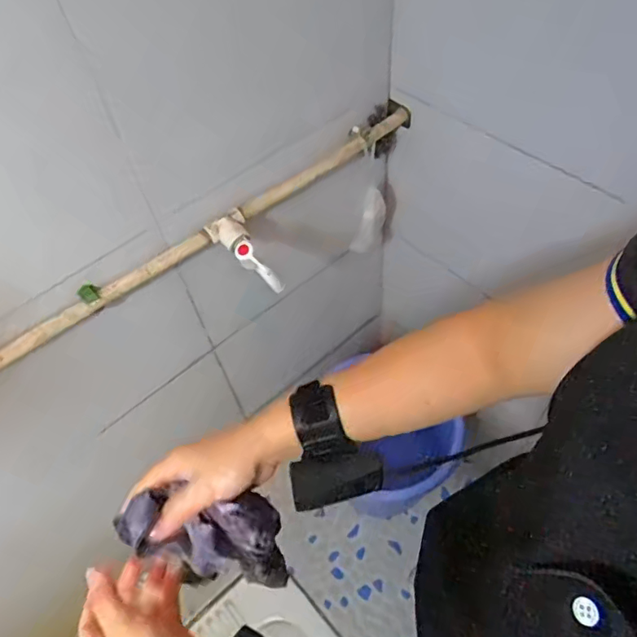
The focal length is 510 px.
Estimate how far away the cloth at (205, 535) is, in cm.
39.5
